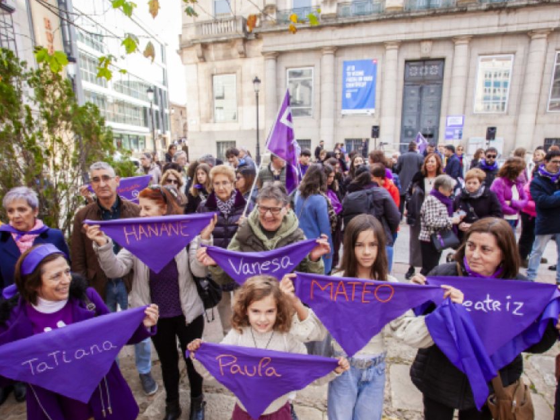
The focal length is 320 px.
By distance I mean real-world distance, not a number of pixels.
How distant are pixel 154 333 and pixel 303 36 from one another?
21048 mm

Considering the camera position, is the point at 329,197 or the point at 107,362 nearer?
the point at 107,362

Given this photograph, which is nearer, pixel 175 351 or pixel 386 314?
pixel 386 314

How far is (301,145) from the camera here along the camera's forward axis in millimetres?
21717

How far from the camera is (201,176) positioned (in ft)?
19.5

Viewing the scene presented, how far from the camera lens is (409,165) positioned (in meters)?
8.91

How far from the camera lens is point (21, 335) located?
6.76 feet

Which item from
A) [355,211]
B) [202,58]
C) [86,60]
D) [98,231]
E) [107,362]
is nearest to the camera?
[107,362]

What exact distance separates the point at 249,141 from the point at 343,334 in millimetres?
21199

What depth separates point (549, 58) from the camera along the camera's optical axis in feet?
56.3

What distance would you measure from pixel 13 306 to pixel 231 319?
1445 mm

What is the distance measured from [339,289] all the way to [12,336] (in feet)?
7.00

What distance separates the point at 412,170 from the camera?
348 inches

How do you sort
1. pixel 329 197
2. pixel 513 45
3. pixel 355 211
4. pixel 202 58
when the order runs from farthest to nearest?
1. pixel 202 58
2. pixel 513 45
3. pixel 329 197
4. pixel 355 211

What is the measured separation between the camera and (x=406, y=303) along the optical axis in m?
2.09

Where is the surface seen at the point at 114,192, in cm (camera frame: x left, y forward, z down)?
(179, 346, -19)

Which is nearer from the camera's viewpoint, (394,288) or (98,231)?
(394,288)

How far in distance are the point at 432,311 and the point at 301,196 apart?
2.58 m

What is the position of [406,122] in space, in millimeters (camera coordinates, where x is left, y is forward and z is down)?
(-7778, 19939, -5396)

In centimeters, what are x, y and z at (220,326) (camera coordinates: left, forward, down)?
(85, 458, 165)

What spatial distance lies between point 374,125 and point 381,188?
1643 cm

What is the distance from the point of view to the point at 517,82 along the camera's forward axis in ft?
58.0

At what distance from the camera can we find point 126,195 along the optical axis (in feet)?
18.9
